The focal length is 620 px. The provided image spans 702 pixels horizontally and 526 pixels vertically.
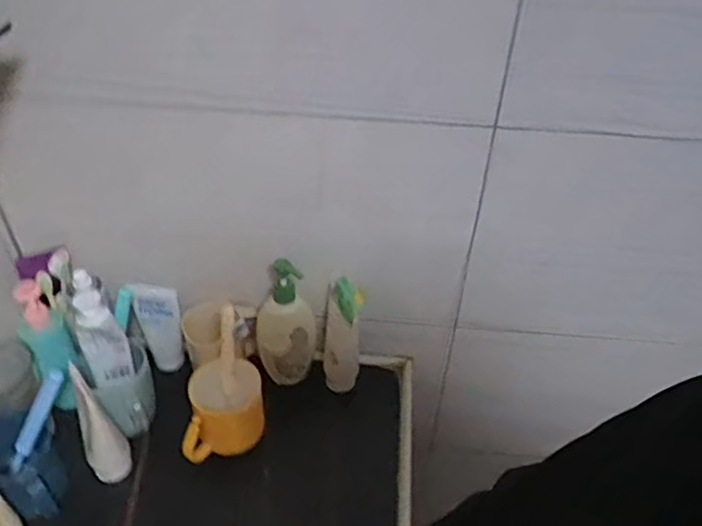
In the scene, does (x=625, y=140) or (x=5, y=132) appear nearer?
(x=625, y=140)

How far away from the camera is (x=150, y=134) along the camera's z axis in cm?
69.8

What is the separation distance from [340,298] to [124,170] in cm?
29.8

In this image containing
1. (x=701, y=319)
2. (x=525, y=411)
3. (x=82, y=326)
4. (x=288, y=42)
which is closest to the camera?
(x=288, y=42)

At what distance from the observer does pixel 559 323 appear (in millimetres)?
808

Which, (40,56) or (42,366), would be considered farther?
(42,366)

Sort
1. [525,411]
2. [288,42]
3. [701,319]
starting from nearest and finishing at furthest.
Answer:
[288,42] → [701,319] → [525,411]

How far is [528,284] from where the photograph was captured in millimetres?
760

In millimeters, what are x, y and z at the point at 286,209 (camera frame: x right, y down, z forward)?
(-78, -65, 748)

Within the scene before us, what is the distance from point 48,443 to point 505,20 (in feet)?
2.11

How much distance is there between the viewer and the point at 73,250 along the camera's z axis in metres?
0.80

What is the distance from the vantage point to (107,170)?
735 millimetres

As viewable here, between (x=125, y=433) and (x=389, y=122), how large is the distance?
47.2 cm

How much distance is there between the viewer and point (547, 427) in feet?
3.06

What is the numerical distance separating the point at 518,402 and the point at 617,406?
0.14m

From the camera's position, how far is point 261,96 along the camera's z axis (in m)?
0.64

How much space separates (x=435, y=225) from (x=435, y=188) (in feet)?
0.20

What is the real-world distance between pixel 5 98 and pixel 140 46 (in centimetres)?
17.1

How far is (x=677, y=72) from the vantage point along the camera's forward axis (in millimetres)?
594

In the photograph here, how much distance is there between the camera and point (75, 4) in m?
0.60

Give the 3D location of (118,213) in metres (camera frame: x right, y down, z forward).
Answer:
(-0.290, -0.061, 0.772)

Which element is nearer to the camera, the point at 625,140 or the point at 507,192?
the point at 625,140

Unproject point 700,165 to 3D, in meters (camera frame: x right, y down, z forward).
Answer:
(0.364, -0.102, 0.646)
